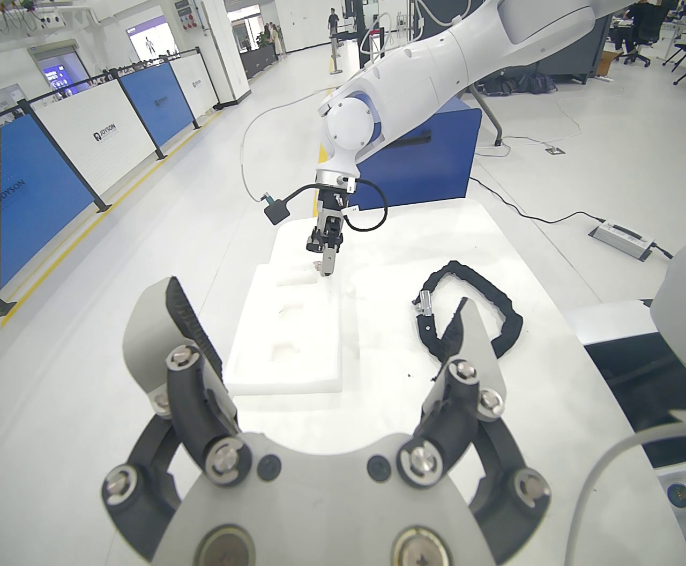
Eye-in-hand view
check: width of the foam block < 9 cm? True or false?
Answer:
False
What's the depth of the blue cabinet in this frame (cm)? Tell me briefly.
Answer:
72.2 cm, roughly.
